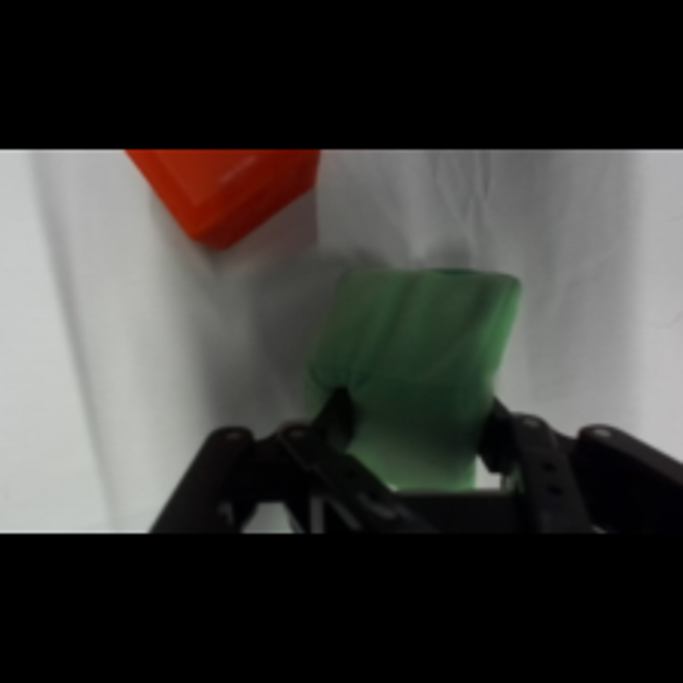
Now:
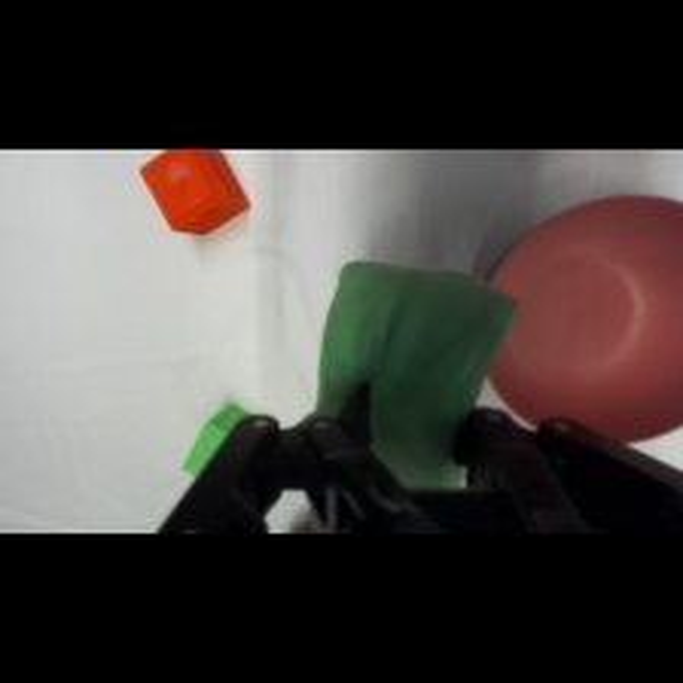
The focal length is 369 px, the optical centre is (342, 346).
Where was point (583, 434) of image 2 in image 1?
on the gripper
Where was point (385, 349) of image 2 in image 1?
moved
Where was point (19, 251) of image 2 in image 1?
out of view
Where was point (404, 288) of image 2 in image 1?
moved
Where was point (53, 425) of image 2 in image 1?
out of view
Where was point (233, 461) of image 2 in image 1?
on the gripper
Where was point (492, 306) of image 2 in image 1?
moved
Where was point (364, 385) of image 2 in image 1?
moved
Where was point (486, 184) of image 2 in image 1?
out of view
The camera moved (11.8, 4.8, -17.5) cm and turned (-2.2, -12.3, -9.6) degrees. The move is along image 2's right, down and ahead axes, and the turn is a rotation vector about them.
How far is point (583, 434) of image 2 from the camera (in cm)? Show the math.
Same point in image 1: it moves with the camera, so can't triangulate
Depth by eye: about 11.1 cm
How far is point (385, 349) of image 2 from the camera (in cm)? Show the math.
Same point in image 1: it moved, so can't triangulate
Depth by eye: about 13.6 cm
